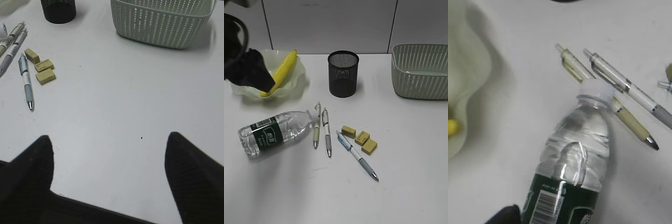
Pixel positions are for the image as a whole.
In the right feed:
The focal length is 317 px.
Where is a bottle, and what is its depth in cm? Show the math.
Location: (567, 206)
Edge pixels: (535, 174), (599, 193)
Size in pixels = sqrt((599 - 535)**2 + (193 - 174)**2) = 67 px
Real size ~ 5.6 cm
Distance from the camera = focal length * real size / size in pixels = 317 * 5.6 / 67 = 26.5 cm
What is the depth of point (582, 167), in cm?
25.9
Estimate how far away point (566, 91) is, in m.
0.323
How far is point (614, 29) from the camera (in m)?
0.334
